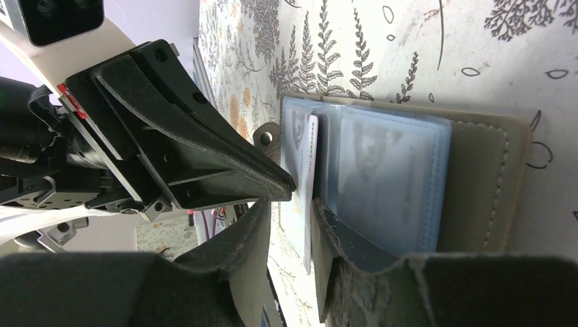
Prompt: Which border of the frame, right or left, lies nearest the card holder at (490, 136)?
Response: right

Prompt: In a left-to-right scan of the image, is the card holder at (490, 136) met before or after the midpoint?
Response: after

